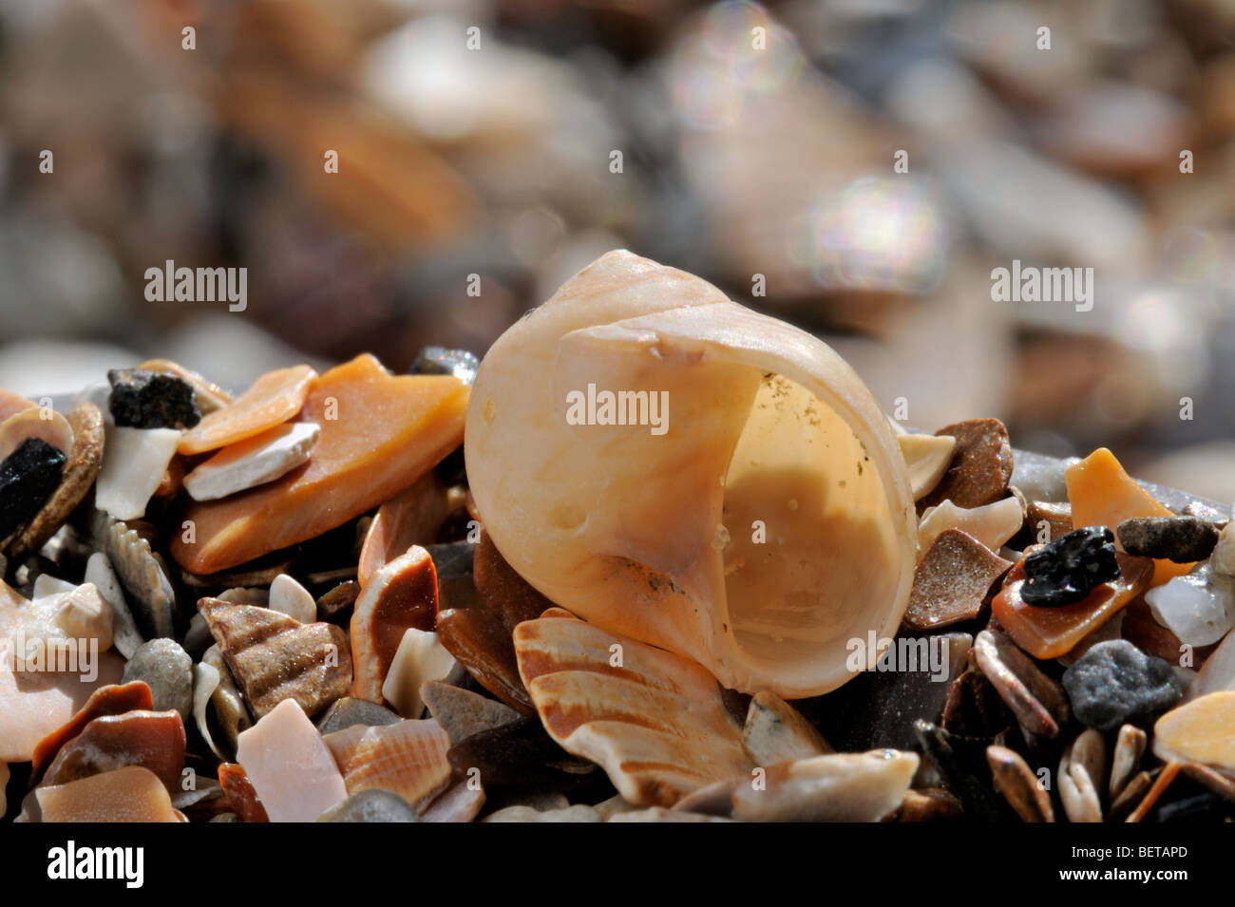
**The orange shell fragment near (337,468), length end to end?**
0.5 inches.

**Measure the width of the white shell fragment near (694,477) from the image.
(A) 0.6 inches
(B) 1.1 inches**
(A)

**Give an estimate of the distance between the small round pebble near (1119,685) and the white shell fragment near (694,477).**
0.5 inches.

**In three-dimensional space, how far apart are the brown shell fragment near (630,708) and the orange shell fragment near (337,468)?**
0.6 inches.

